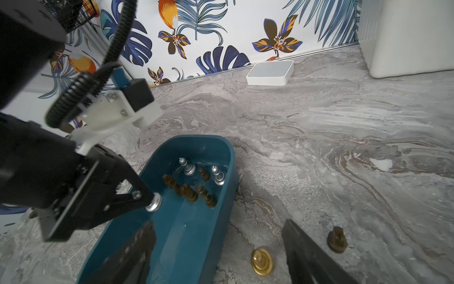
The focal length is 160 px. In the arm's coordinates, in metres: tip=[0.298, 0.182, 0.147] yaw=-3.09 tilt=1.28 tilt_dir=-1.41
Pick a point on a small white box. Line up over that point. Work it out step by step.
Small white box: at (272, 73)
Spot straight below the gripper: (257, 266)
Gap right in the image ≈ 0.097 m
Gap up in the image ≈ 0.357 m
Image right, in the arm's axes = (cos(yaw), sin(yaw)) = (cos(-3.09), sin(-3.09)) = (-0.999, -0.052)
Image up, in the arm's axes = (-sin(yaw), cos(yaw)) = (0.052, -0.999)
Move = gap right × image right + gap up × image up = 0.097 × (-0.999, -0.052) + 0.357 × (0.052, -0.999) = (-0.078, -0.362) m
New position = tip + move = (0.298, 0.182) + (-0.078, -0.362) = (0.220, -0.180) m
Length of the move = √((-0.078)² + (-0.362)²) = 0.370 m
Lined up already (within 0.02 m)? 0.370 ≥ 0.02, so no
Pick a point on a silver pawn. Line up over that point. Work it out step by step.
Silver pawn: at (189, 167)
Spot straight below the gripper: (257, 266)
Gap right in the image ≈ -0.109 m
Gap up in the image ≈ 0.153 m
Image right, in the arm's axes = (cos(yaw), sin(yaw)) = (cos(-3.09), sin(-3.09)) = (-0.999, -0.052)
Image up, in the arm's axes = (-sin(yaw), cos(yaw)) = (0.052, -0.999)
Move = gap right × image right + gap up × image up = -0.109 × (-0.999, -0.052) + 0.153 × (0.052, -0.999) = (0.117, -0.147) m
New position = tip + move = (0.298, 0.182) + (0.117, -0.147) = (0.415, 0.035) m
Length of the move = √(0.117² + (-0.147)²) = 0.188 m
Lined up already (within 0.02 m)? 0.188 ≥ 0.02, so no
